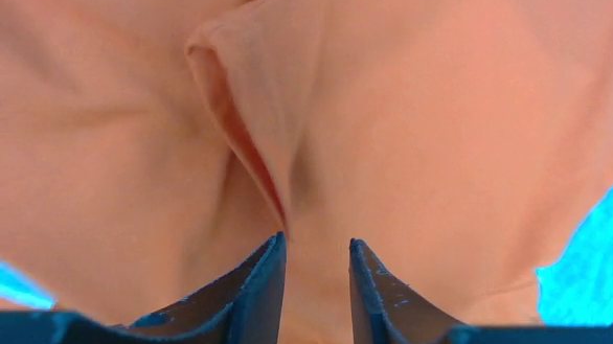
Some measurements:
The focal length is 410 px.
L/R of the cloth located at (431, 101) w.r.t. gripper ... right
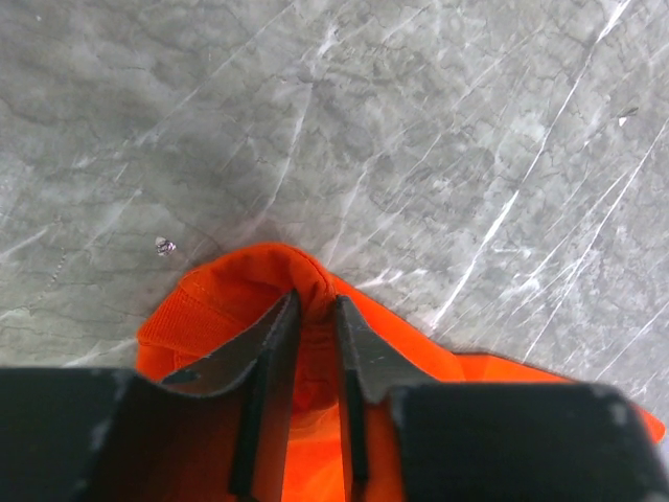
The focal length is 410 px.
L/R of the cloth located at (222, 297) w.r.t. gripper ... left
